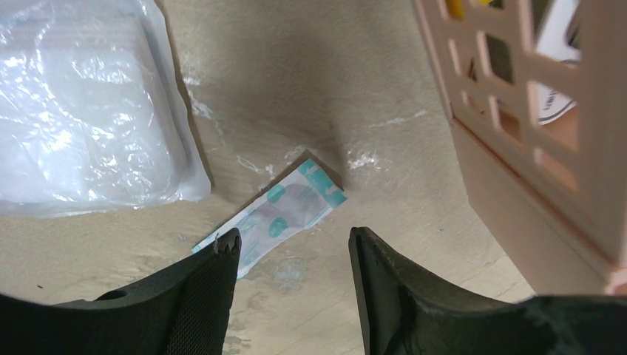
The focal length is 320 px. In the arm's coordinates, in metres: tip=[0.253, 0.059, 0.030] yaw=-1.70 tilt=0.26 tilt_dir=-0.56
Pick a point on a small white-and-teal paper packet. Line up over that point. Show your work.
Small white-and-teal paper packet: pixel (294, 205)
Going straight down, the gripper lands at: (299, 217)
Gap right in the picture ≈ -0.003 m
Gap up in the picture ≈ 0.007 m
Picture right, in the arm's axes = (cos(yaw), sin(yaw)) = (cos(-1.70), sin(-1.70)) = (-0.129, -0.992)
Picture up, in the arm's axes = (-sin(yaw), cos(yaw)) = (0.992, -0.129)
Move = gap right · picture right + gap up · picture up = -0.003 · (-0.129, -0.992) + 0.007 · (0.992, -0.129) = (0.007, 0.002) m
Target = tip + move = (0.253, 0.059) + (0.007, 0.002) = (0.260, 0.061) m
Length of the move = √(0.007² + 0.002²) = 0.007 m
Lined up already (within 0.02 m)? 0.007 < 0.02, so yes
